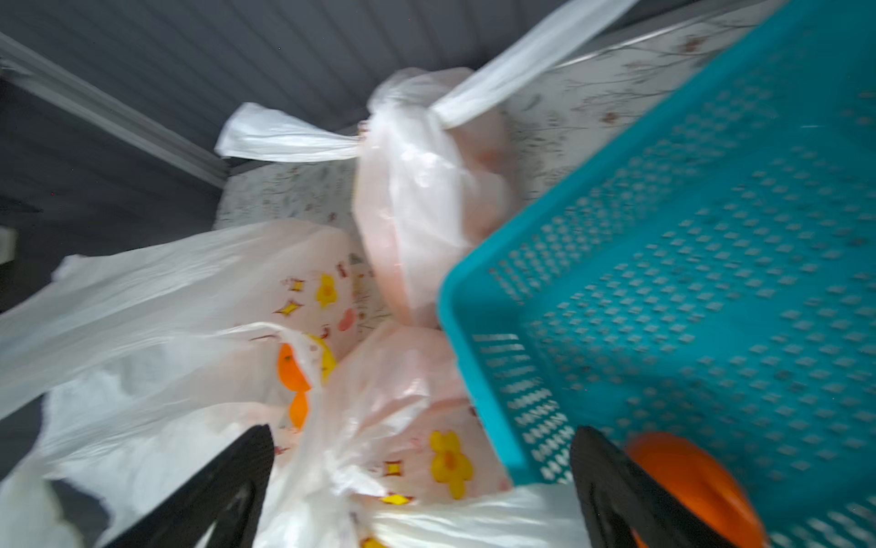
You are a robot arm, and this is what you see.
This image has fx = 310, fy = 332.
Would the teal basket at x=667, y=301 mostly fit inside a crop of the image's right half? yes
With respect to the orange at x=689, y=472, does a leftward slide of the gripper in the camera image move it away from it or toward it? away from it
